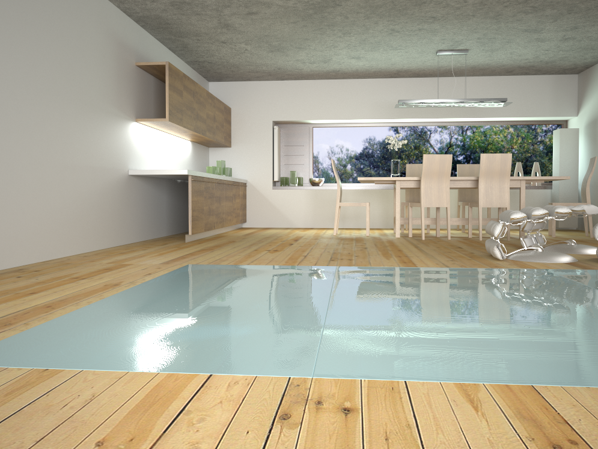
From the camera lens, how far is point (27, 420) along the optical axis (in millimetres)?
1201

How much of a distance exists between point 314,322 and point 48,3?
362cm

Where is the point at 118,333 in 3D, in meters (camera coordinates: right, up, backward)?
(-0.66, -0.40, -1.97)

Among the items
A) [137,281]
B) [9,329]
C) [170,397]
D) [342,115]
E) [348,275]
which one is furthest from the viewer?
[342,115]

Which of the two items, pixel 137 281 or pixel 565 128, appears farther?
pixel 565 128

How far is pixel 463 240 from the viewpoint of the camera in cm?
627

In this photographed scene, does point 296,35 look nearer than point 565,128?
Yes

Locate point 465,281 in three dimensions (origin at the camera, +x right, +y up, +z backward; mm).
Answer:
(986, -339, -3165)

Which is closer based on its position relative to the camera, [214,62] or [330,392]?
[330,392]

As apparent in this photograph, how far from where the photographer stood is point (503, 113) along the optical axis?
848 cm

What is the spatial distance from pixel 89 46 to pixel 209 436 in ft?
15.1

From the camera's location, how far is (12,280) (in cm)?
320

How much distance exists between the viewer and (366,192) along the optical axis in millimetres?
8758

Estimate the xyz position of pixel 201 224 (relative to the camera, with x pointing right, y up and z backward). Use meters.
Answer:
(-1.15, 0.00, -6.28)

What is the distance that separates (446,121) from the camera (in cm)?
897

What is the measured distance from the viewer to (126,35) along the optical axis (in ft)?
18.5

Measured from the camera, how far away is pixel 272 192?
8.92 metres

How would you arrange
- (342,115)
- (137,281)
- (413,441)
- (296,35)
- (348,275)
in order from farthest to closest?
1. (342,115)
2. (296,35)
3. (348,275)
4. (137,281)
5. (413,441)

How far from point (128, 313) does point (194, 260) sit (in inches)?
77.1

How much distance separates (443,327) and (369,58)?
19.7 feet

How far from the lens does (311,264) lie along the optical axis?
3992mm

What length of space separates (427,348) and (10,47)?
3.56m

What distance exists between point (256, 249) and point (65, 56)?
238 cm
